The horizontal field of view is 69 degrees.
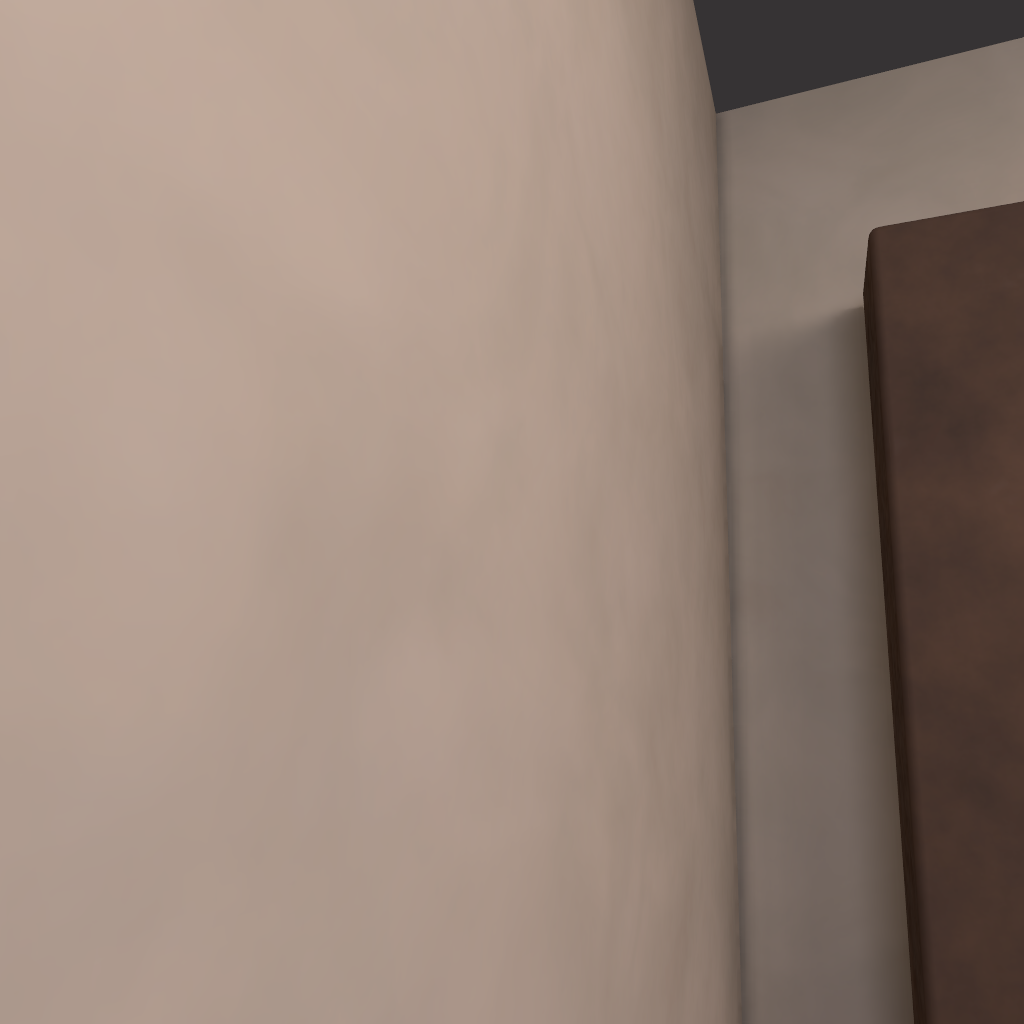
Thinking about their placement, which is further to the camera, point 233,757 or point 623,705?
point 623,705

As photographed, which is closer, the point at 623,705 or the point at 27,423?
the point at 27,423

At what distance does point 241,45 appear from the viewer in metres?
0.318

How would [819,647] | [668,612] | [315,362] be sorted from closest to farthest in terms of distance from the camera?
[315,362] → [668,612] → [819,647]

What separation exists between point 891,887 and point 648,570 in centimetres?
117.6

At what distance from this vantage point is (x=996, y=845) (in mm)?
1301

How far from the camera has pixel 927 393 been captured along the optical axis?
1.485 m

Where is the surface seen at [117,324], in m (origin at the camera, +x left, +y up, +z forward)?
(0.136, 0.065, 0.254)

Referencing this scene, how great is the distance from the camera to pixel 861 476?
1.828 m

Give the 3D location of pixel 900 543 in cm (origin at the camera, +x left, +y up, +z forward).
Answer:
(-76.4, -6.2, 145.2)

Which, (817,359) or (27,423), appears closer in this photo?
(27,423)

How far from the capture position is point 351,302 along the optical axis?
386mm

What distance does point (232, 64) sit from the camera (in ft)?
1.026

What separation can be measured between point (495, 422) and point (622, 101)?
0.695 m

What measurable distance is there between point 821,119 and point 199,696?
7.629 ft

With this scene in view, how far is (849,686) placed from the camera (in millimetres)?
1749

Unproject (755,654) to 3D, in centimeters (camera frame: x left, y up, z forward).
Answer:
(-60.7, -35.5, 184.3)

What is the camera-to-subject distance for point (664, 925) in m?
1.000

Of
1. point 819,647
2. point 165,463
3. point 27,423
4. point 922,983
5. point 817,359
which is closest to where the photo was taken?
point 27,423

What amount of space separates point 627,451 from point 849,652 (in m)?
1.133

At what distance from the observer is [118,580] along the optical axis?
0.250 meters

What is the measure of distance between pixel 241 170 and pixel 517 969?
544 millimetres

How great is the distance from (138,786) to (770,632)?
1776 millimetres
